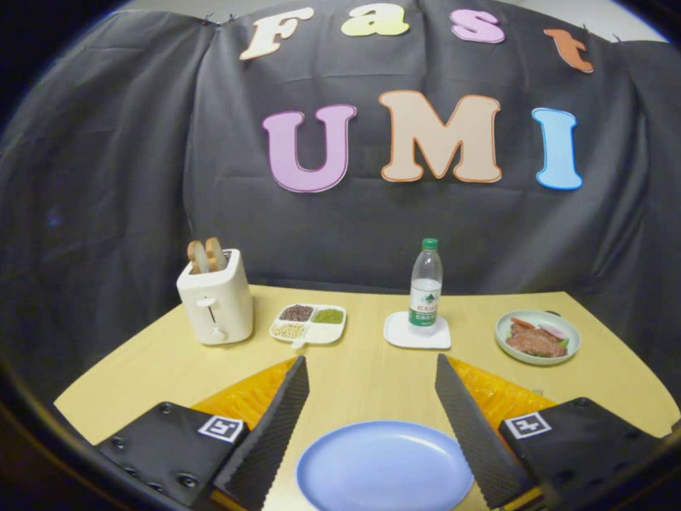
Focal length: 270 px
The nearer to the camera, of the white coaster seen at (416,332) and the white toaster seen at (216,302), is the white toaster.
The z-distance from the camera to the point at (396,229) is 69.7cm.
The camera is separated from the point at (337,108) by 60.8cm.
The 3D distance between the white coaster seen at (416,332) and the wooden table seen at (363,372) comes to 15.0cm.
The wooden table seen at (363,372) appears at a camera distance of 39.5cm.
The photo places the point at (364,454) at a depth of 22.4cm.
